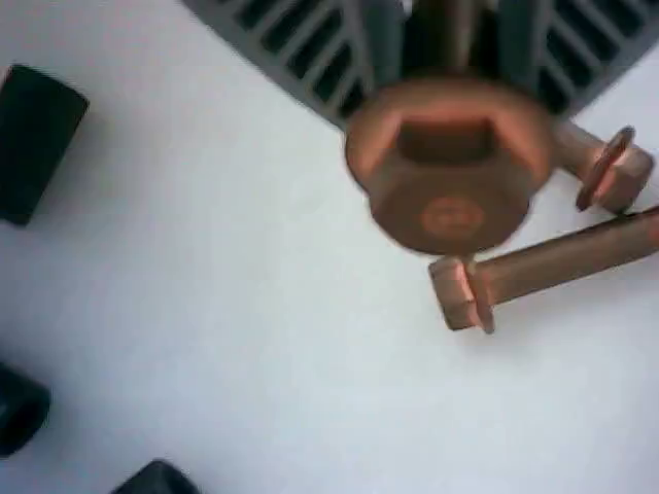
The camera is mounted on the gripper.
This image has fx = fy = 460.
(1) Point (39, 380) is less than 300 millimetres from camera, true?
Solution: yep
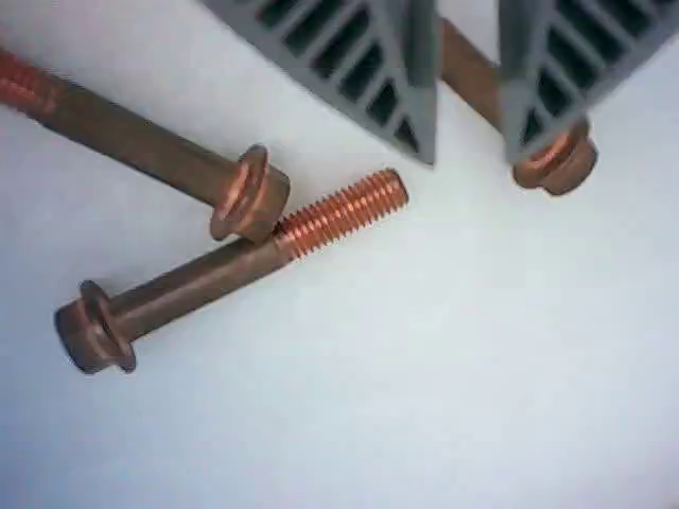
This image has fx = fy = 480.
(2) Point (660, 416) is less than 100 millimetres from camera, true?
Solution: nope
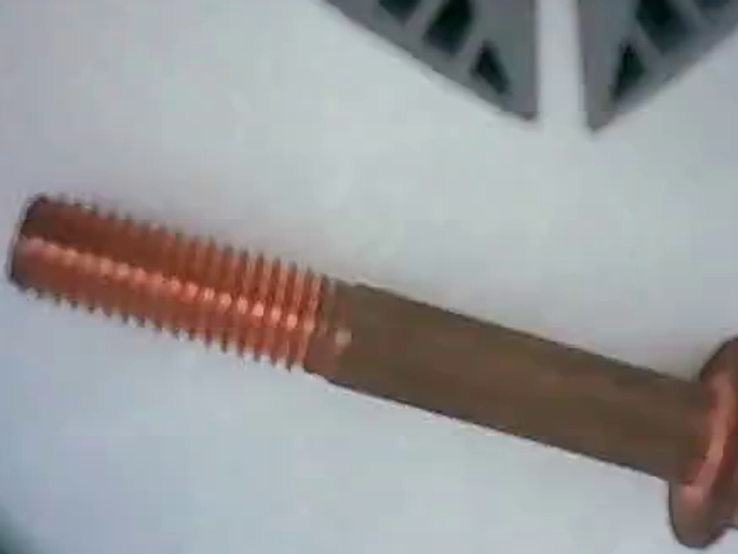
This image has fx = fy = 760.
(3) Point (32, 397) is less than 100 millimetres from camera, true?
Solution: nope
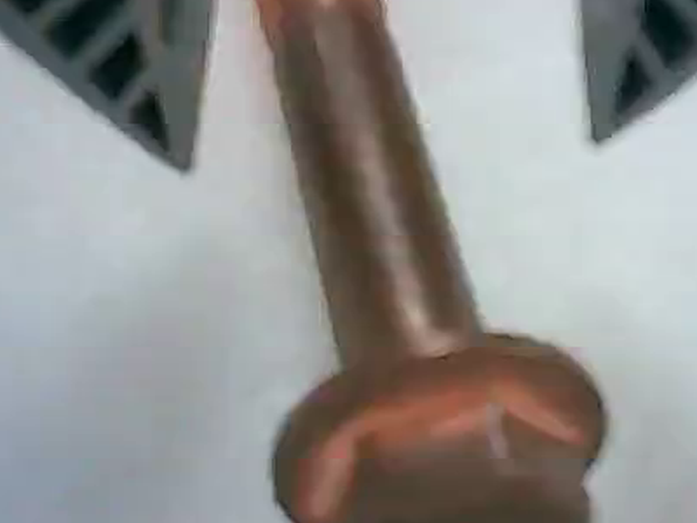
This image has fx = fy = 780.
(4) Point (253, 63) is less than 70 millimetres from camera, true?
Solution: nope
